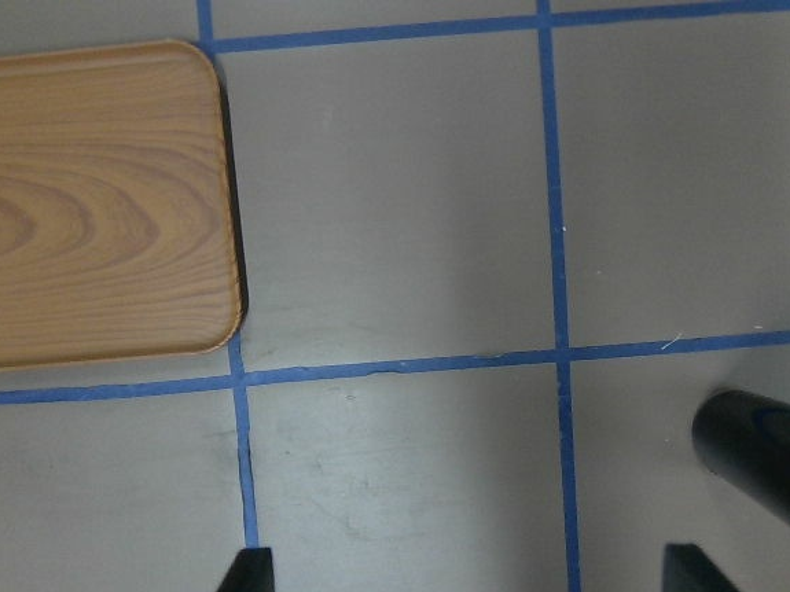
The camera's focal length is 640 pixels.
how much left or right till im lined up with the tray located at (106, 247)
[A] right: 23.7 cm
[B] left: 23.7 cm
[B] left: 23.7 cm
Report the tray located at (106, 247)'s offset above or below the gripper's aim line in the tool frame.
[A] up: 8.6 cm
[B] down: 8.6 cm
[A] up: 8.6 cm
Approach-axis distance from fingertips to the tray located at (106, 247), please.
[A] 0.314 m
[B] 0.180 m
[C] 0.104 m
[A] 0.314 m
